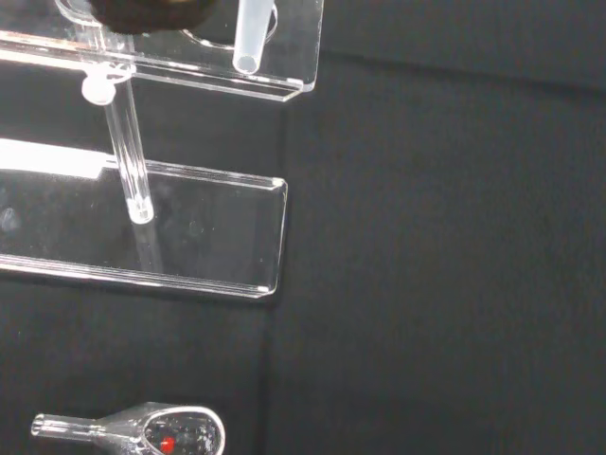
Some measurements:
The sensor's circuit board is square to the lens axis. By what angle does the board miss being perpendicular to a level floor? 57 deg
